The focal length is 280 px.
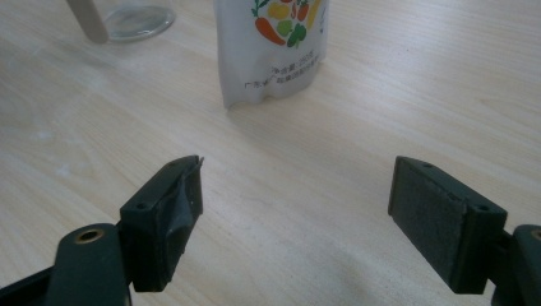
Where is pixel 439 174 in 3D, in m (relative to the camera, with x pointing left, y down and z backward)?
(-0.049, 0.006, -0.080)

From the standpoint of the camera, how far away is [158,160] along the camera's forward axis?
17.3 centimetres

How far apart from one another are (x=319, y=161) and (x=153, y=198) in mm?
111

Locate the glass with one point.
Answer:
(137,19)

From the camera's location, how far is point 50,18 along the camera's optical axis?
0.984 ft

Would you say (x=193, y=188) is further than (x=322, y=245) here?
No

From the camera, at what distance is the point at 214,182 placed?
6.29 inches

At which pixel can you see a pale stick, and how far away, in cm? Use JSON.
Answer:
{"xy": [89, 19], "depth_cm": 22.7}

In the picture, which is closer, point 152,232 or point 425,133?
point 152,232

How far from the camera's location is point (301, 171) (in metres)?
0.160

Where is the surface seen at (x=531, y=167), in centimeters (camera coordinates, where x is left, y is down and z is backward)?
(-14.4, 0.8, -15.2)

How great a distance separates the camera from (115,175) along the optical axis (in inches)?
6.61

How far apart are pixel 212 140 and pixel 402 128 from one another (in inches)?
4.78

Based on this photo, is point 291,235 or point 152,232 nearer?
point 152,232

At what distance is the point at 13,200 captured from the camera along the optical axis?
162 millimetres

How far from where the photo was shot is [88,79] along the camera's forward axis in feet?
0.748

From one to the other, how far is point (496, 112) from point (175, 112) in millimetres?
215

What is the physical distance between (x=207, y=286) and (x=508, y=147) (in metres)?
0.184

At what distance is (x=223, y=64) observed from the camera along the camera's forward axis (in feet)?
0.542
